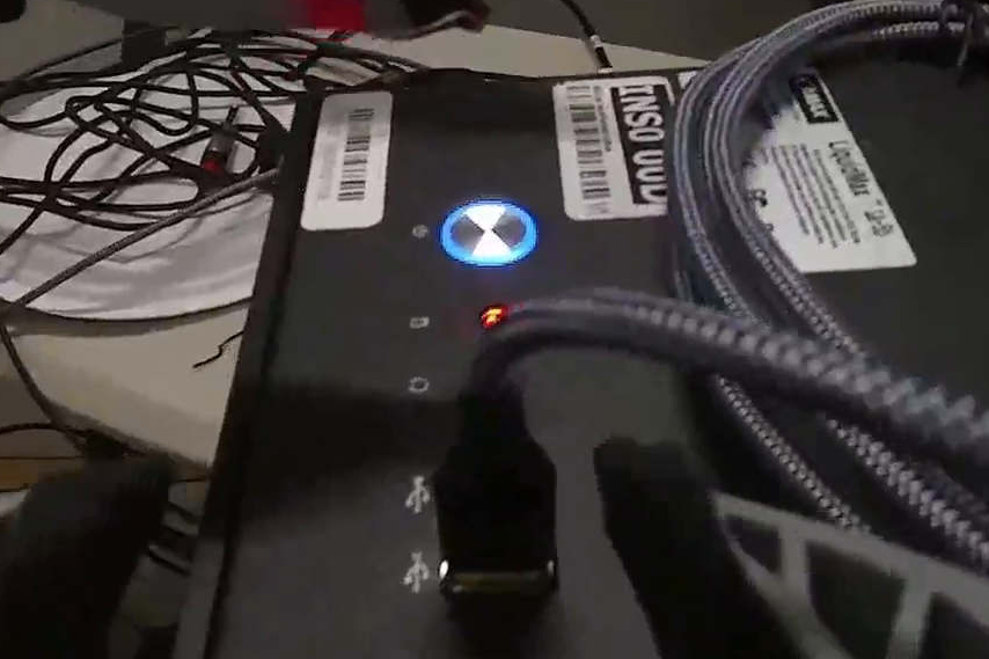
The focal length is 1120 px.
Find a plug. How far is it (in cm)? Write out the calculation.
Pixel: (498, 525)
Endpoints: (486, 392), (502, 602)
Span in pixels = sqrt((502 - 486)**2 + (602 - 392)**2) = 211 px
True span ~ 2.8 cm
Depth = focal length * true span / span in pixels = 1120 * 2.8 / 211 = 14.9 cm
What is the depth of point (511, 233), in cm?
20.9
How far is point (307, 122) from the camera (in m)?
0.25
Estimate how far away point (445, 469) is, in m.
0.16
